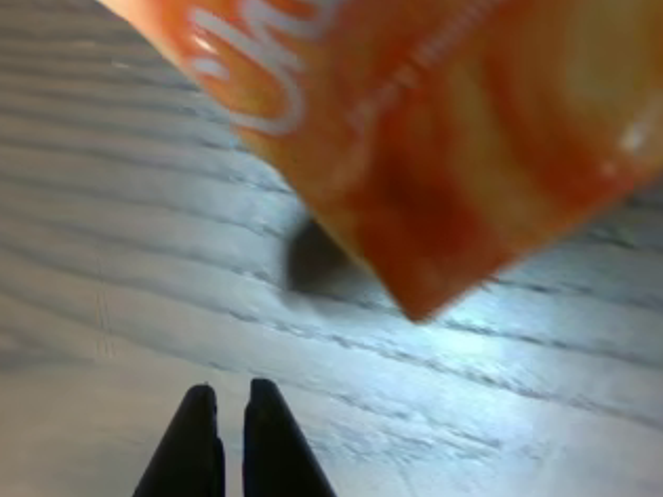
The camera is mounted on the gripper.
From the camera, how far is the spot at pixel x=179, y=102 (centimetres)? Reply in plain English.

The camera depth at the spot at pixel x=179, y=102 is 9.9 cm.

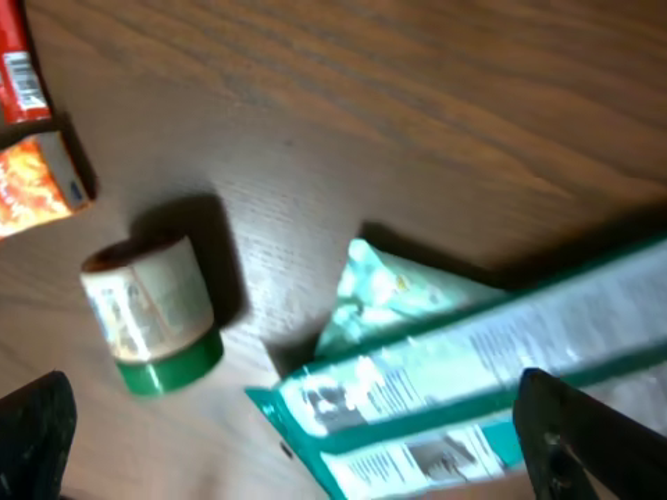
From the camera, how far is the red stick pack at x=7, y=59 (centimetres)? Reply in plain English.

The camera depth at the red stick pack at x=7, y=59 is 25.2 cm.

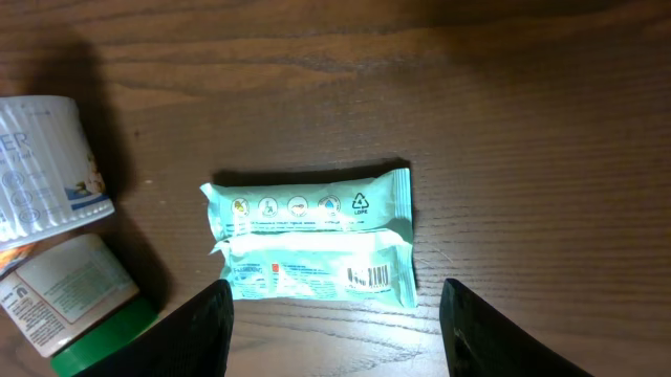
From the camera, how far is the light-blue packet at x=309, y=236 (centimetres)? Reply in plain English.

The camera depth at the light-blue packet at x=309, y=236 is 20.3 cm.

